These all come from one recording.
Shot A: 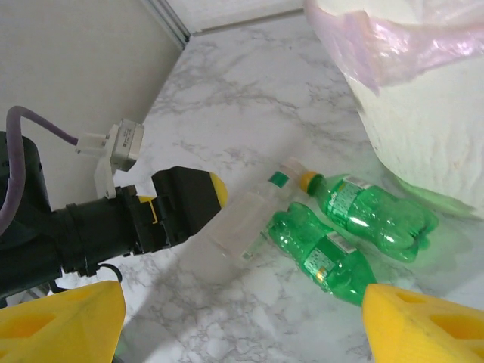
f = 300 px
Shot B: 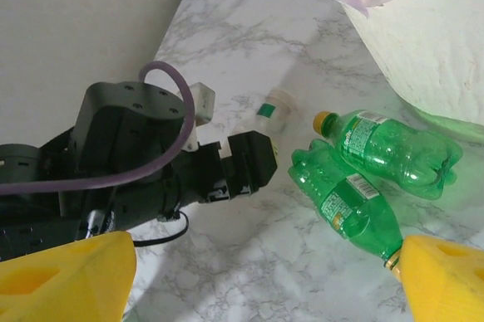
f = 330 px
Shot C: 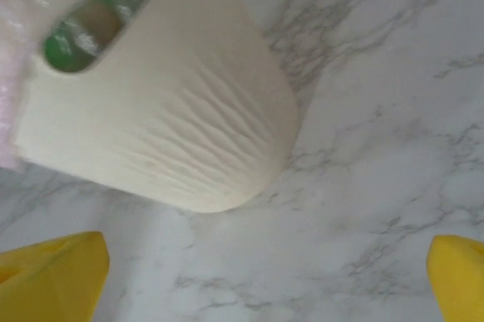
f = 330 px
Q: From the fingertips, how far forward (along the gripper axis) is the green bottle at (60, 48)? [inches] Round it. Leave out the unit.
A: 4
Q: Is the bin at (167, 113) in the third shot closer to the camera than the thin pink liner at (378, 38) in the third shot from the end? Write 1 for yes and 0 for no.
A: 0
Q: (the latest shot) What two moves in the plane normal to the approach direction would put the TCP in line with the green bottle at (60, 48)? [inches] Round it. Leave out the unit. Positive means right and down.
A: (-4, -2)
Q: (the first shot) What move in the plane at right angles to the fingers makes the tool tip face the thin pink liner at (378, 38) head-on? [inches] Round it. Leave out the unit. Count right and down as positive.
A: (3, -3)
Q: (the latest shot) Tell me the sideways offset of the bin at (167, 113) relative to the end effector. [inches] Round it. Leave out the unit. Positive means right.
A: -3
